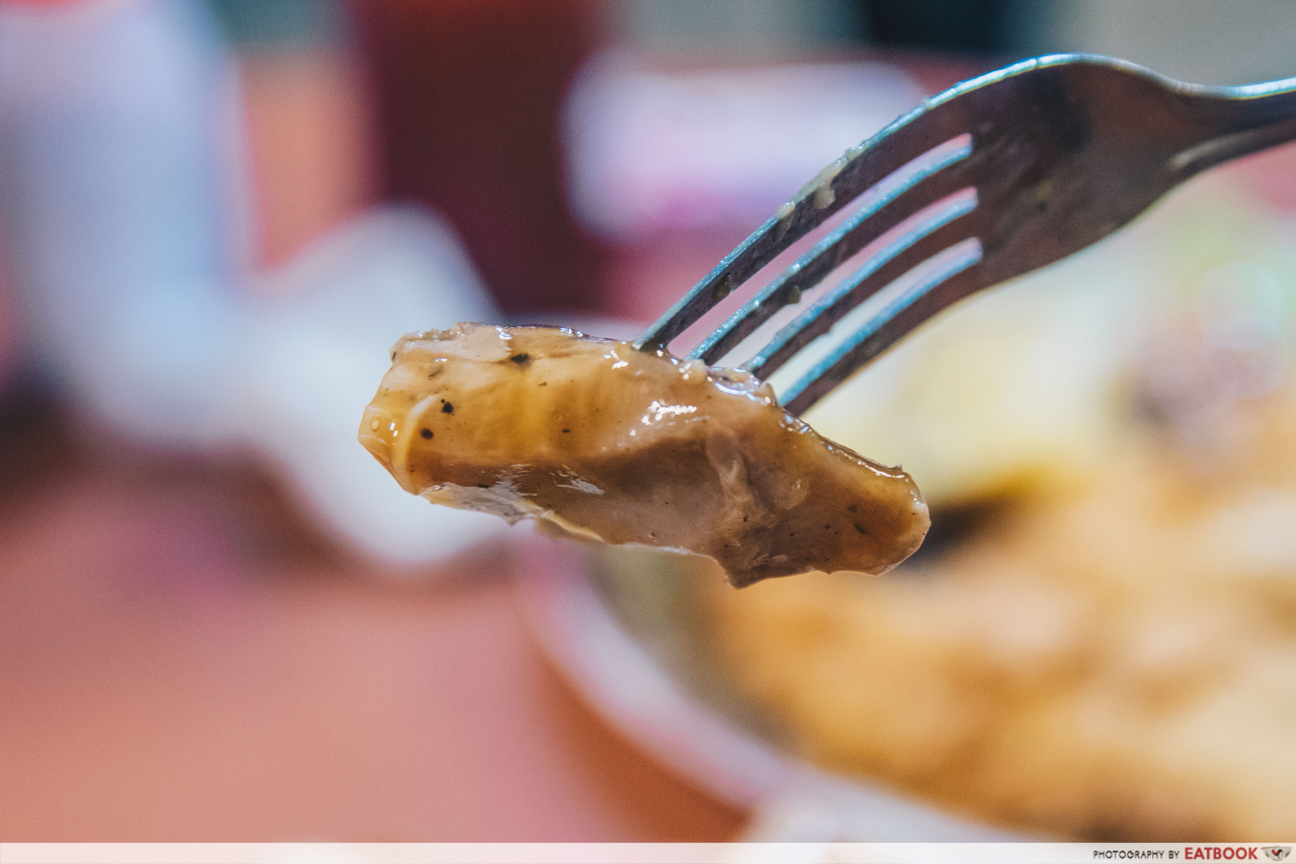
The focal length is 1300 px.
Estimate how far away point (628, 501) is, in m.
0.11
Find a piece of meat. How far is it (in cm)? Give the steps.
Position in the image: (633, 452)
Edges: (380, 386), (924, 526)
Span in the image = √((924 - 380)² + (526 - 386)²) = 562 px
Physical span ≈ 4.8 cm
Depth = focal length × physical span / span in the image = 1300 × 4.8 / 562 = 11.1 cm
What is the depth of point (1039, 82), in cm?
12.1
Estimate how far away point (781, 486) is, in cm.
11.2
